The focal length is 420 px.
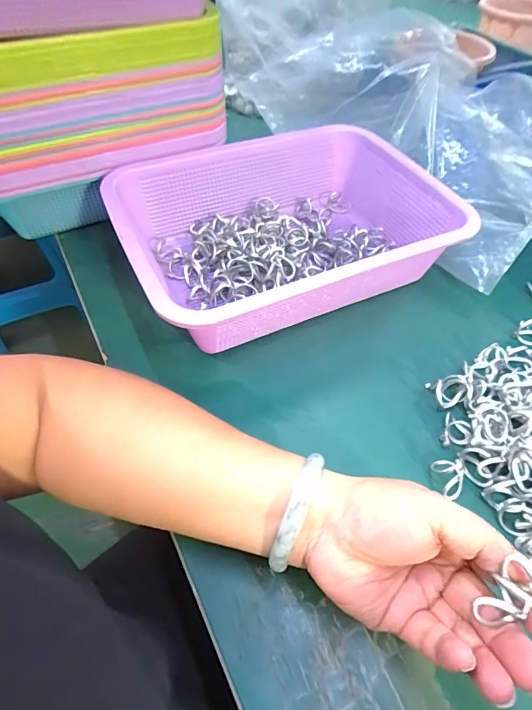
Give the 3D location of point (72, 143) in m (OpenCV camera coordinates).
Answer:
(-0.172, -0.188, 0.378)

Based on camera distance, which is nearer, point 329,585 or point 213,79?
point 329,585

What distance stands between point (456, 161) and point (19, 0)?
1.330 ft

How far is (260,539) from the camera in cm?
23.9

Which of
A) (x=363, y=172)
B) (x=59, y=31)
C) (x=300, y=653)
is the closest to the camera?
(x=300, y=653)

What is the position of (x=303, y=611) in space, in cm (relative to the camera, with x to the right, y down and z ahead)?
(2.3, 15.5, 25.8)

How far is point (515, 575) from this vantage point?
0.196m

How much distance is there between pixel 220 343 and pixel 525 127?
441mm

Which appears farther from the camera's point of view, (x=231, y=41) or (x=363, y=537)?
(x=231, y=41)

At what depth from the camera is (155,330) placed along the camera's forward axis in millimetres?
381

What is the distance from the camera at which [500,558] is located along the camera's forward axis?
19.7cm

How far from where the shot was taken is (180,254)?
0.429 m

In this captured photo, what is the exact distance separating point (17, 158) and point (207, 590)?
37.4 cm

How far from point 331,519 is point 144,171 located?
0.355 metres

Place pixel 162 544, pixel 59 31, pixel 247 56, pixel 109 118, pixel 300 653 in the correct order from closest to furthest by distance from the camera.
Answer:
pixel 300 653 → pixel 59 31 → pixel 109 118 → pixel 162 544 → pixel 247 56

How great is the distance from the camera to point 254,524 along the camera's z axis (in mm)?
237

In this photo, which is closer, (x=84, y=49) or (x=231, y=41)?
(x=84, y=49)

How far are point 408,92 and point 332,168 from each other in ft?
0.366

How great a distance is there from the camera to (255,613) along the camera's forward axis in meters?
0.259

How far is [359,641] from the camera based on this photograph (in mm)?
250

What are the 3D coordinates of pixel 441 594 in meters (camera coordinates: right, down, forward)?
(0.092, 0.126, 0.223)

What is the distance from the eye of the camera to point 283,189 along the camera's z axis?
1.611 feet

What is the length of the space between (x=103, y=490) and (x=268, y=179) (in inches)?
14.57
